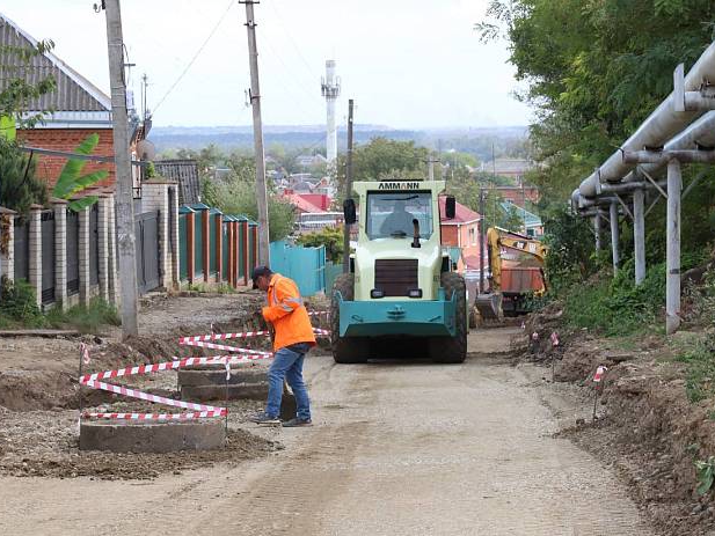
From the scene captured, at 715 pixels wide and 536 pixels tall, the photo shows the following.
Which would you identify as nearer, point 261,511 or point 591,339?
point 261,511

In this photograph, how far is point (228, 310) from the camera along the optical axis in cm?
2918

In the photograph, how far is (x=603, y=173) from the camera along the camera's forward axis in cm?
2189

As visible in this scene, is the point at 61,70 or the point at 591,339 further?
the point at 61,70

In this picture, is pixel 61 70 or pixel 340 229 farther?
pixel 340 229

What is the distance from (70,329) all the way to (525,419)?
10.1 meters

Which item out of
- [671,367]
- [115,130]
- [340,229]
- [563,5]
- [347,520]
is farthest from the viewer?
[340,229]

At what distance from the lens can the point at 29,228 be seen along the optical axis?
22.3m

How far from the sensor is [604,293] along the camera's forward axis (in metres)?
23.3

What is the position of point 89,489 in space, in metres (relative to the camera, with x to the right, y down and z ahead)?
(-1.95, 1.61, 9.35)

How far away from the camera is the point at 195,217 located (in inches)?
1515

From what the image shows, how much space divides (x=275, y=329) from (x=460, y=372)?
704cm

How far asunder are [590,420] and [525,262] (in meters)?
29.1

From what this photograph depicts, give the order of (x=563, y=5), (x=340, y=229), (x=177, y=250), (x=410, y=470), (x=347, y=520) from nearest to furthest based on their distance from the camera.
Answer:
(x=347, y=520), (x=410, y=470), (x=563, y=5), (x=177, y=250), (x=340, y=229)

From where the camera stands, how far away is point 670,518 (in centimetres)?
811

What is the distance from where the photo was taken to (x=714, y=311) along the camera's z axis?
1179cm

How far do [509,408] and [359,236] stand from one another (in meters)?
7.94

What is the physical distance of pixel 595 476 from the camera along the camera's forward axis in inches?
389

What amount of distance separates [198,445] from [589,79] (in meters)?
17.3

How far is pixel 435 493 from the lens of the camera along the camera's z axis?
923cm

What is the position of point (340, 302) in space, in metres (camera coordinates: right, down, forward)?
(-0.29, 0.57, 21.17)

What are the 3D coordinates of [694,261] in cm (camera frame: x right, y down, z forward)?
(598, -12, 2269)

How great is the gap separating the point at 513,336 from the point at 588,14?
10.4 metres
